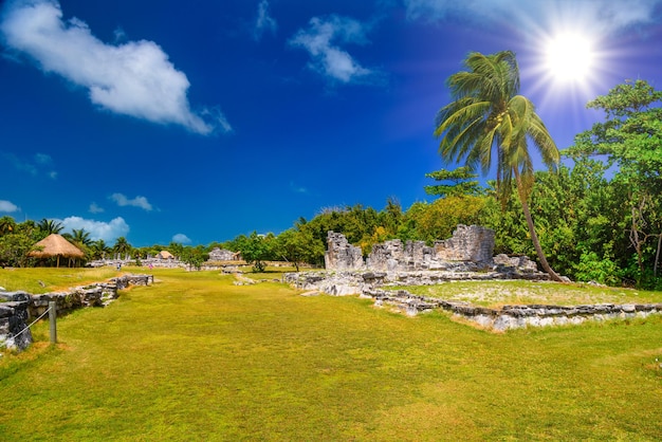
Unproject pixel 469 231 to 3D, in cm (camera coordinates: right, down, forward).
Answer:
(889, 65, 2397)

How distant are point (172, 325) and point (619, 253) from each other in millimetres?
22180

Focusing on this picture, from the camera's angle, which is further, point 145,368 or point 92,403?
point 145,368

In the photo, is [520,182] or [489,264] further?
[489,264]

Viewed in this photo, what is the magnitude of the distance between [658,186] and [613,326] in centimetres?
1039

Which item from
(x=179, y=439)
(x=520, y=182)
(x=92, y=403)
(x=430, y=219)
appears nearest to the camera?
(x=179, y=439)

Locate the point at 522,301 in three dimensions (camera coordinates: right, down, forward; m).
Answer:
(5.79, 2.44, 11.21)

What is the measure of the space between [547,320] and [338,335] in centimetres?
549

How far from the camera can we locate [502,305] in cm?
1080

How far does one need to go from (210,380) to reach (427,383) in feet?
11.8

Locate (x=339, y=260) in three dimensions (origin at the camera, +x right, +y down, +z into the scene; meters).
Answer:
(0.71, 3.14, 29.44)

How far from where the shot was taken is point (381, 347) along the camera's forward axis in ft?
27.5

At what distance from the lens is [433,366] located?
6.99 m

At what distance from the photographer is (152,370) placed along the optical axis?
21.8 ft

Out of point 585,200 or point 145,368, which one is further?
point 585,200

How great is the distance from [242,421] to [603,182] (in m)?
23.2

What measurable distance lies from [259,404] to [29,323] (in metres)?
7.74

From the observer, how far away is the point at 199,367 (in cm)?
687

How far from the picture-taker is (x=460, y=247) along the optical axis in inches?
987

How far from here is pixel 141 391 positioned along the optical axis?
563 cm

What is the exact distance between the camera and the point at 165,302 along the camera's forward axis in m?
16.2

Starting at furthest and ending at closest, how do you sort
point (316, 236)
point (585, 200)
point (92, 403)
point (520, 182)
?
point (316, 236), point (585, 200), point (520, 182), point (92, 403)

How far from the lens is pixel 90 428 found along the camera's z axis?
446 centimetres
